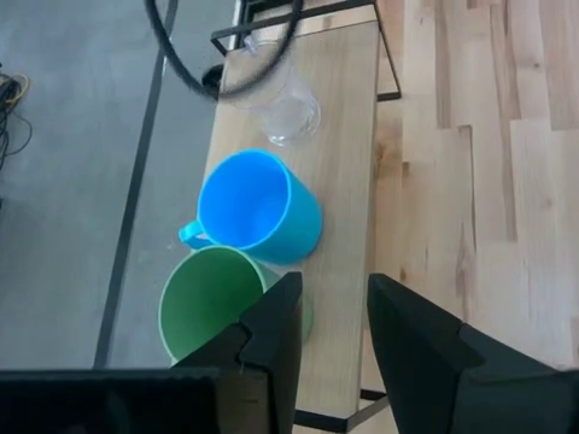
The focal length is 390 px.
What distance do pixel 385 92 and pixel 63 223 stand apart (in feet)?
6.661

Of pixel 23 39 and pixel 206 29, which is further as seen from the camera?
pixel 23 39

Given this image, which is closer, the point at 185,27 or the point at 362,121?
the point at 362,121

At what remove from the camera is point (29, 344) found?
6.302ft

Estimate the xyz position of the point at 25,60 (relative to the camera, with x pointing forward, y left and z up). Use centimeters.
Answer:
(279.5, 185.8, 110.2)

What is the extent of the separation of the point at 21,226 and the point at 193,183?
117.9cm

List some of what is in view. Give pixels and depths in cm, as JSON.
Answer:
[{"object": "green tumbler", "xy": [212, 316], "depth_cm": 31.3}]

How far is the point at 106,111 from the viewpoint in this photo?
2.257 metres

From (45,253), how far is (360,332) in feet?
7.187

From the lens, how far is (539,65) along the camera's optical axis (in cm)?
52.9

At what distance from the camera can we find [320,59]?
1.629ft

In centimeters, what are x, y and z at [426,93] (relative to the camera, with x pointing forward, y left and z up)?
(58.6, -20.8, 18.7)

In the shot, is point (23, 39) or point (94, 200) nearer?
point (94, 200)

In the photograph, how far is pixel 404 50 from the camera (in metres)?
0.627

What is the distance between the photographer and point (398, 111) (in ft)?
1.954

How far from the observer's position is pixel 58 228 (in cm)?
210.6

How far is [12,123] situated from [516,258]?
10.130ft

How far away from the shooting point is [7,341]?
198.3 centimetres
